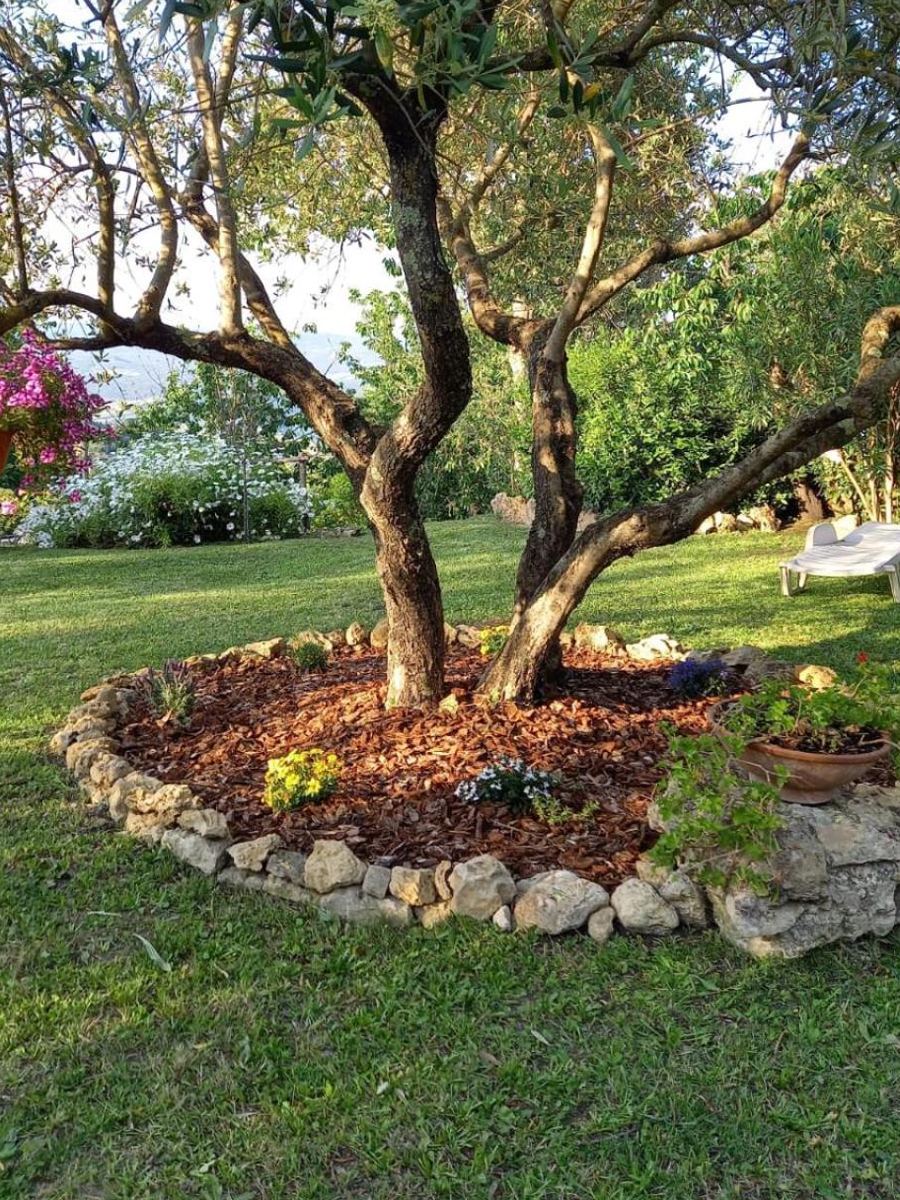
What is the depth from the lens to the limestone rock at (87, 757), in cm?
466.0
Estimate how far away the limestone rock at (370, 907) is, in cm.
329.5
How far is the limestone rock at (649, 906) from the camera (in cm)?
315.8
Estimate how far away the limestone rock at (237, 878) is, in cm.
354.9
